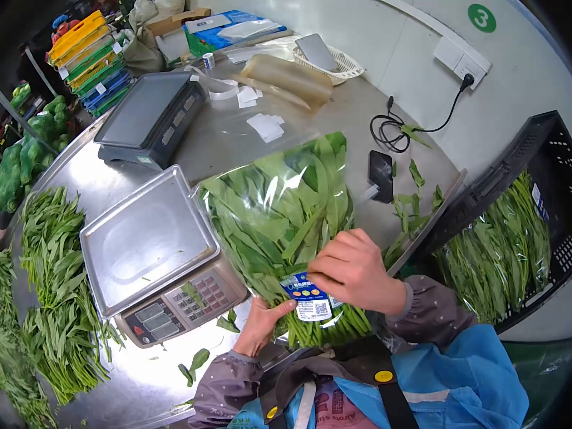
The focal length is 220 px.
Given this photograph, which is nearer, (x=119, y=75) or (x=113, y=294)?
(x=113, y=294)

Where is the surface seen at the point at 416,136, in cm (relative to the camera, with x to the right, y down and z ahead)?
(50.5, -29.8, 69.6)

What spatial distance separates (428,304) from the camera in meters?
0.223

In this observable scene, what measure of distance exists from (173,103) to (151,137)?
0.435 feet

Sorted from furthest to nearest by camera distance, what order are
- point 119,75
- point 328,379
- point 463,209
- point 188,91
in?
point 119,75, point 188,91, point 463,209, point 328,379

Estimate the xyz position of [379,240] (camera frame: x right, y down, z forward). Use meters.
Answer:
(0.454, 0.123, 0.992)

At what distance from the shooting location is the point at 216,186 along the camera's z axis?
295mm

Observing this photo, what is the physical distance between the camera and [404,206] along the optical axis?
587 millimetres

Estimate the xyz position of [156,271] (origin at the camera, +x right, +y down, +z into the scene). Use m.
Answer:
(-0.263, 0.117, 0.383)

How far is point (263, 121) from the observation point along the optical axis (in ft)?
2.149

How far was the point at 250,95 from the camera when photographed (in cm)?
70.0

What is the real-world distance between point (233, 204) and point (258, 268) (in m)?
0.097

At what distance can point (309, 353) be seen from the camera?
1.301 feet

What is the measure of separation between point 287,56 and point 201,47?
2.071ft

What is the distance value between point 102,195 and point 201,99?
0.483m

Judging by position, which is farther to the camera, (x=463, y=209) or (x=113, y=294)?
(x=463, y=209)

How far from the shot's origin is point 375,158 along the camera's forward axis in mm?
627

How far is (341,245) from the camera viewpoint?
0.260 meters

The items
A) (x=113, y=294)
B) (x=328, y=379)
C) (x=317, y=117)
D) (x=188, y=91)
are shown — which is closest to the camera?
(x=328, y=379)

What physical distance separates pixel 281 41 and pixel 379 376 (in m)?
1.244

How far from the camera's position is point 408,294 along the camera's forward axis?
0.244 m

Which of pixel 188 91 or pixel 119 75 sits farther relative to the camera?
pixel 119 75

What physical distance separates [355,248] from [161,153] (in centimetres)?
56.5
